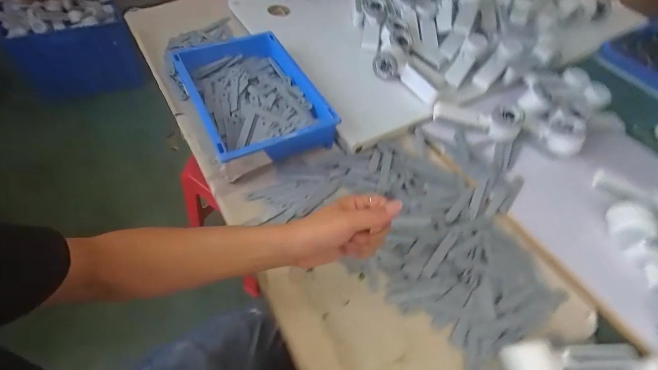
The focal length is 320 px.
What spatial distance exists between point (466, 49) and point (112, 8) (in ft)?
5.67

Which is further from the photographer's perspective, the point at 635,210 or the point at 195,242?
the point at 635,210

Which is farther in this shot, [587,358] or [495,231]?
[495,231]

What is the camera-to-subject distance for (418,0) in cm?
78.3

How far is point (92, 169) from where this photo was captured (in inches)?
60.60

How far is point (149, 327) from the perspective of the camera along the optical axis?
1.07m

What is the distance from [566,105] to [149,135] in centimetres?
155.9

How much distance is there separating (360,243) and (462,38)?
0.60 meters

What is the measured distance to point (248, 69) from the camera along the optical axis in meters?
0.64

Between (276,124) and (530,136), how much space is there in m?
0.49

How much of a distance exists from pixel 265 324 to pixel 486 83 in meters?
0.68

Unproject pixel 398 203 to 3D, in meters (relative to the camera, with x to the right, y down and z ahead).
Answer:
(0.076, 0.020, 0.351)

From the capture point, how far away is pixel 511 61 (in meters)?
0.70

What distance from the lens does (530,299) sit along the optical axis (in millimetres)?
467

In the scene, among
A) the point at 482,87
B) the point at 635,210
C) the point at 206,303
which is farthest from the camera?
the point at 206,303

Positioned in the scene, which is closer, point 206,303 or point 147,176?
point 206,303

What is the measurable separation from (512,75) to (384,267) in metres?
0.53

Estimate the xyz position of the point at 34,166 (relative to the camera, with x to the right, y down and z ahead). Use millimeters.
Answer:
(-1420, -87, 1549)

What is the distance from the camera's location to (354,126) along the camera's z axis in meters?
0.69

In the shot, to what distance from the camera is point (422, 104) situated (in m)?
0.68

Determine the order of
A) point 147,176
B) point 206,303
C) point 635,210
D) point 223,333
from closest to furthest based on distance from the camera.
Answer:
point 635,210 < point 223,333 < point 206,303 < point 147,176

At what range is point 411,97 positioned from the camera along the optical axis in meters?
0.68

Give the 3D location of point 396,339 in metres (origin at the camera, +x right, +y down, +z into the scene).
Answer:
(0.090, 0.207, 0.430)
